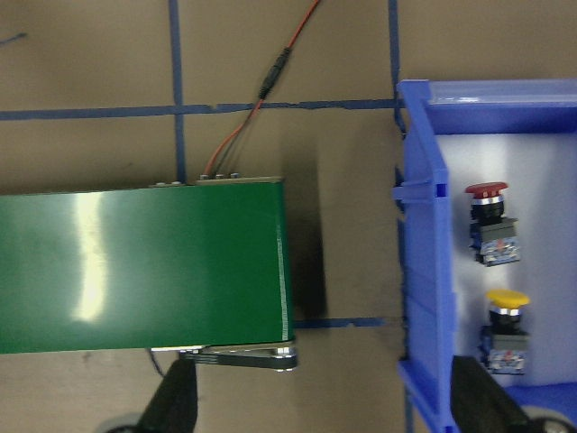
How much approach distance remains between the fingertips and the yellow button seen at (506, 298)?

23.9 cm

Align with the yellow button seen at (506, 298): left or right?

right

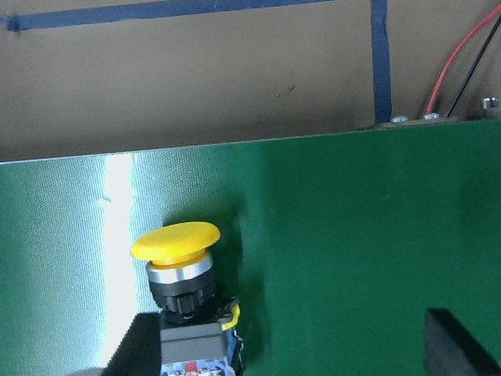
How much approach distance remains between the fingertips and the yellow button seen at (179, 243)?

3.4 cm

Align with the yellow button seen at (179, 243): left or right?

left

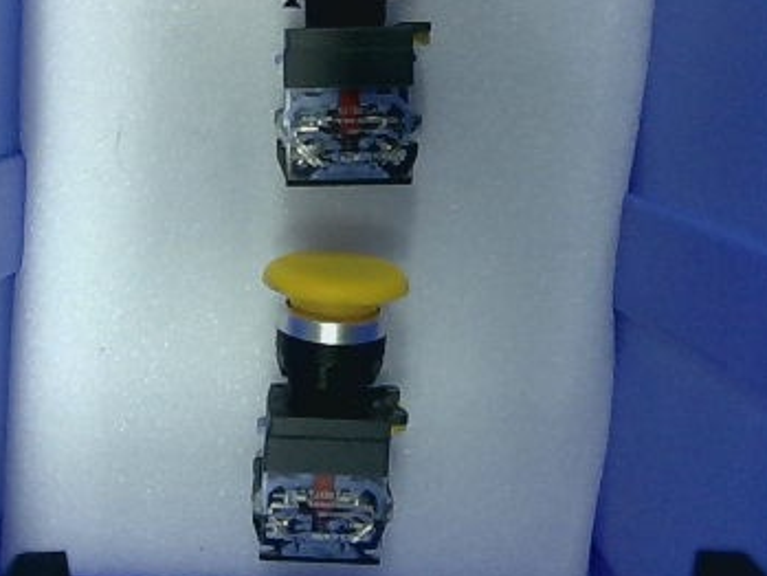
How much approach distance remains between the fingertips and the yellow button seen at (337, 289)?

10.0 cm

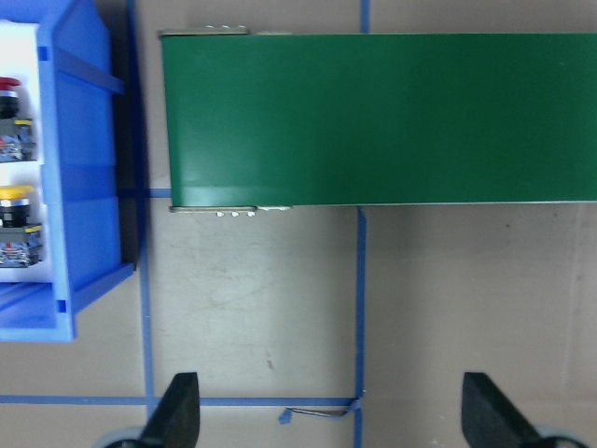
How much approach distance remains between the fingertips and the yellow button seen at (9, 191)?

24.9 cm

